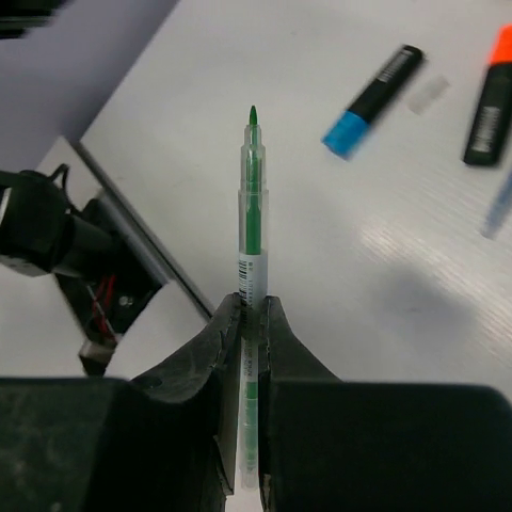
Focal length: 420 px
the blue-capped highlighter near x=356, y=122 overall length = 10.6 centimeters
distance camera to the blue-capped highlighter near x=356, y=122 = 34.2 centimeters
